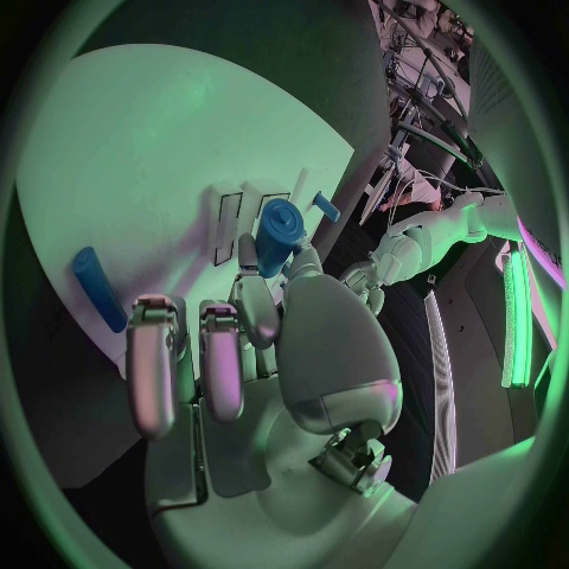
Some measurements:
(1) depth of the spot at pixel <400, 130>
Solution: 0.747 meters
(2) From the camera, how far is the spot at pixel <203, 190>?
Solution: 0.093 meters
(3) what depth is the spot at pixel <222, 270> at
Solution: 0.163 meters
